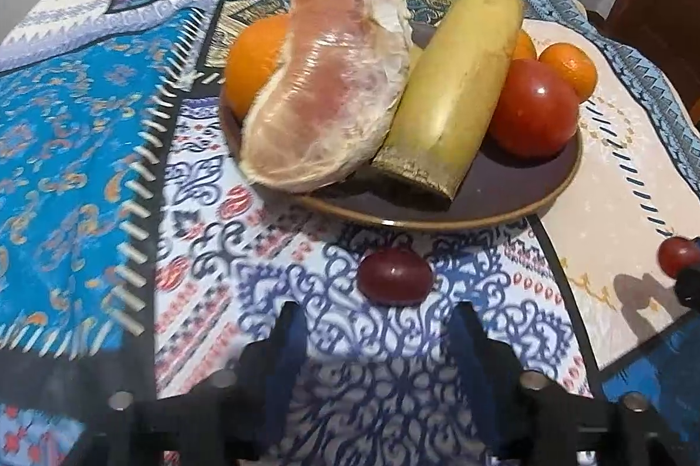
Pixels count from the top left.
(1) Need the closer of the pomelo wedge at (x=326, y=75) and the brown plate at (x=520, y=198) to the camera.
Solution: the pomelo wedge
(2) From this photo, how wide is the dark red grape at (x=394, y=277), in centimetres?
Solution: about 2.9 centimetres
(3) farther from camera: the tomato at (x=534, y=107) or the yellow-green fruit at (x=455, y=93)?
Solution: the tomato
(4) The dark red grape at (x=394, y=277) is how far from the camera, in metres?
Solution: about 0.129 metres
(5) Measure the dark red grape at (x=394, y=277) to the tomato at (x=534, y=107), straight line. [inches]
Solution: about 3.7 inches
